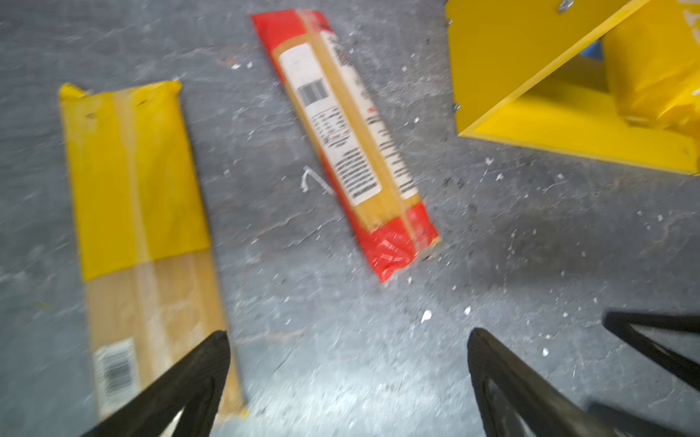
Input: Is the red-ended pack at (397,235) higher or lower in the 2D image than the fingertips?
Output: higher
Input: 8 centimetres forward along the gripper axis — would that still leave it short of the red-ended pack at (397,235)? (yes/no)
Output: yes
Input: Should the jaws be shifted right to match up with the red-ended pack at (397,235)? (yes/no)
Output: yes
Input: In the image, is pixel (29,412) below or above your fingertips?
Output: below
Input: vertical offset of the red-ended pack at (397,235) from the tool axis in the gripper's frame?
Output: down 4.5 centimetres
